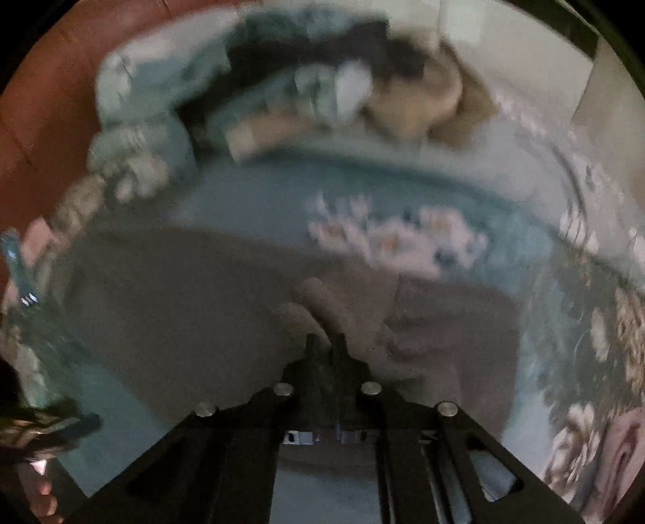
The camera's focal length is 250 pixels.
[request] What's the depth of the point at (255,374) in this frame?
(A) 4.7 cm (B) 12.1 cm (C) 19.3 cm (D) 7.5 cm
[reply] C
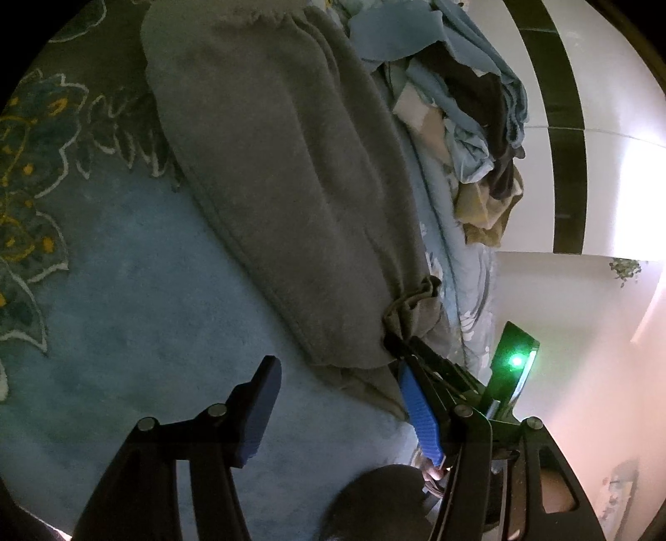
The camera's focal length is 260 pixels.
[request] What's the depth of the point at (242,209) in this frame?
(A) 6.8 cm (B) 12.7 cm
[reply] B
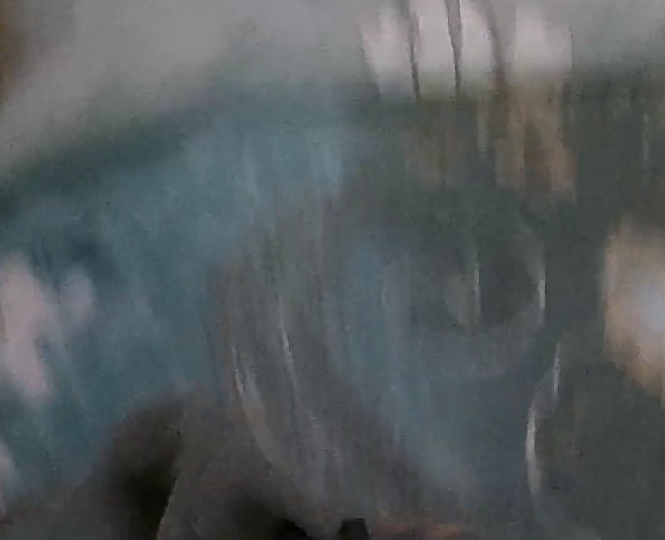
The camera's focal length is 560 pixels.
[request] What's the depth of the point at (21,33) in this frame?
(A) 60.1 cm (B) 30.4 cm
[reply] B
